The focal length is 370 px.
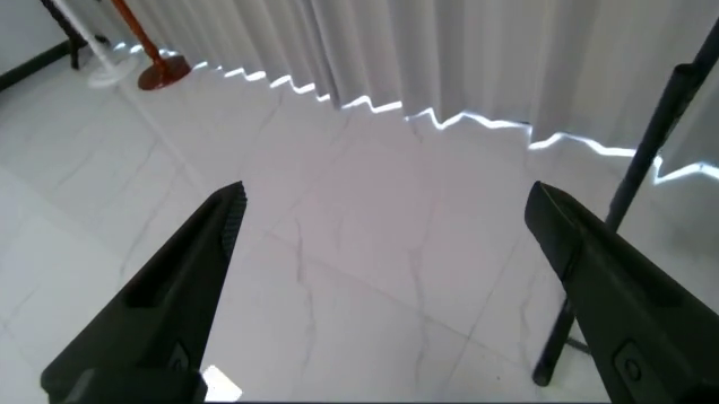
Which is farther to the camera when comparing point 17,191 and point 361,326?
point 17,191

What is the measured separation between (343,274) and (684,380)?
3.801ft

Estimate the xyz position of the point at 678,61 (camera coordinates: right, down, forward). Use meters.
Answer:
(0.885, -0.390, 1.015)

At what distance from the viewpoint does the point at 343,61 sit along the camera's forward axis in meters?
1.637

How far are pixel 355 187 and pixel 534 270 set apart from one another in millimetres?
696

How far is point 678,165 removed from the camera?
1157 mm

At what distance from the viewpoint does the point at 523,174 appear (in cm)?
133.5

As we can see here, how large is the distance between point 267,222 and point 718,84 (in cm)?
142.4

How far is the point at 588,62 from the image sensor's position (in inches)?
46.55

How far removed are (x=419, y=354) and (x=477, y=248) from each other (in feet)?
1.277

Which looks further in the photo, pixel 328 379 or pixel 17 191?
pixel 17 191

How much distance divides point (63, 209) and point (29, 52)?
1.754m

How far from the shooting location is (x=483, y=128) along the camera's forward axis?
152.5 cm

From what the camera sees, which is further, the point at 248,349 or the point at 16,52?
the point at 16,52

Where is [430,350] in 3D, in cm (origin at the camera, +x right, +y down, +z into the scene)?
(19.6, 41.2, 101.4)

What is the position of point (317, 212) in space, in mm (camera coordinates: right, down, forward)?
(-161, 42, 1409)

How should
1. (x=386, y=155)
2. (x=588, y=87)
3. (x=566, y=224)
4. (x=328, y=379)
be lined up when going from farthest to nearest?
(x=386, y=155)
(x=588, y=87)
(x=328, y=379)
(x=566, y=224)

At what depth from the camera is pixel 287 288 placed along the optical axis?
48.06 inches

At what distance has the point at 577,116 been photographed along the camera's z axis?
1333 mm

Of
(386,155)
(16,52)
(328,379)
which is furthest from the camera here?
(16,52)

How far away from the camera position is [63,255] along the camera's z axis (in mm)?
1503

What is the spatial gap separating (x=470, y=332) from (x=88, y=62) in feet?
10.401

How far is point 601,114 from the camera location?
1.259m
